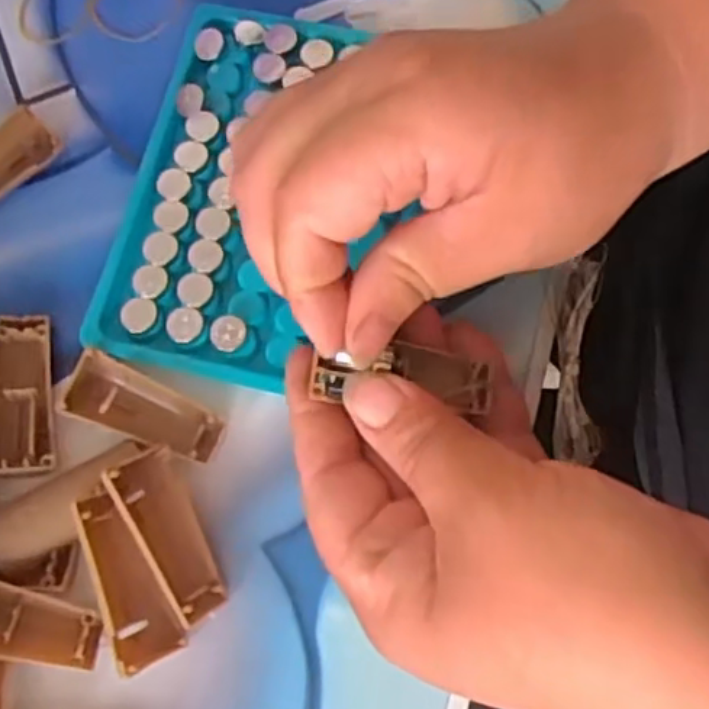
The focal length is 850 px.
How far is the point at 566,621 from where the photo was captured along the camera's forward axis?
17.4 centimetres

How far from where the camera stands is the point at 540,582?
0.178 meters

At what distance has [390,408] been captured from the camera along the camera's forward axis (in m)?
0.221

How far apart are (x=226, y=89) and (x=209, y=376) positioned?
10.6 centimetres

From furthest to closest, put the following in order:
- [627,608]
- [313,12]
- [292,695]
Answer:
[313,12] > [292,695] > [627,608]

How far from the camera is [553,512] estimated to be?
7.16 inches

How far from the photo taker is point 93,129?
29.5 cm

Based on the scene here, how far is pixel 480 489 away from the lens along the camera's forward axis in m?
0.191

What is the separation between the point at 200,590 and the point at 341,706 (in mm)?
51

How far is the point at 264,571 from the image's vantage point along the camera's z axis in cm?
25.1

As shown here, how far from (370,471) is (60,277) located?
0.129 meters

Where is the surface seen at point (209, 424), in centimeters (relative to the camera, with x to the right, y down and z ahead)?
(-4.4, 2.1, 25.8)

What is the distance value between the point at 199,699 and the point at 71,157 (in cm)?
18.0

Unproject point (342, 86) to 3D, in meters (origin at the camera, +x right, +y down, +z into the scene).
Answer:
(-0.003, -0.065, 0.207)

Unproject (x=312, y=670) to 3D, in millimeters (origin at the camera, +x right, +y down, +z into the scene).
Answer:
(-12, 90, 243)

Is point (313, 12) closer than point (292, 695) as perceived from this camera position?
No

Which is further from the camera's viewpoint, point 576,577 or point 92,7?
point 92,7

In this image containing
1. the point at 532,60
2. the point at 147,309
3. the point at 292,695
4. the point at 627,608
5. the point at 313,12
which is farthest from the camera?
the point at 313,12

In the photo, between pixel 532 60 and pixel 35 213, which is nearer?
pixel 532 60

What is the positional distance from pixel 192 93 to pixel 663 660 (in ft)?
0.732

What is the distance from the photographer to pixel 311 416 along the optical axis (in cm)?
23.2

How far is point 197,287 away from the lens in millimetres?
267
